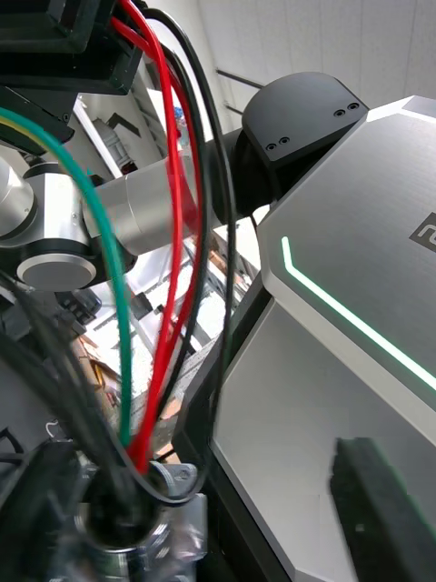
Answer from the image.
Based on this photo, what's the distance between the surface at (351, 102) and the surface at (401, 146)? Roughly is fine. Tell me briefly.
13 cm
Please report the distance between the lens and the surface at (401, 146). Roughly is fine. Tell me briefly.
Estimated at 20 cm.
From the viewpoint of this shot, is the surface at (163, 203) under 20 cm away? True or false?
False.
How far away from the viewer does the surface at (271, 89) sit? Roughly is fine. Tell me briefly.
Roughly 33 cm.
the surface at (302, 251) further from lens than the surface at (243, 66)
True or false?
False.
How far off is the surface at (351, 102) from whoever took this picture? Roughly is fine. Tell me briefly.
That's 30 cm.
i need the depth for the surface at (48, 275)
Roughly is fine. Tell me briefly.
The camera is 36 cm from the surface at (48, 275).
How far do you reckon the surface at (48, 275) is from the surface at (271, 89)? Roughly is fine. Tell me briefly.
It comes to 28 cm.
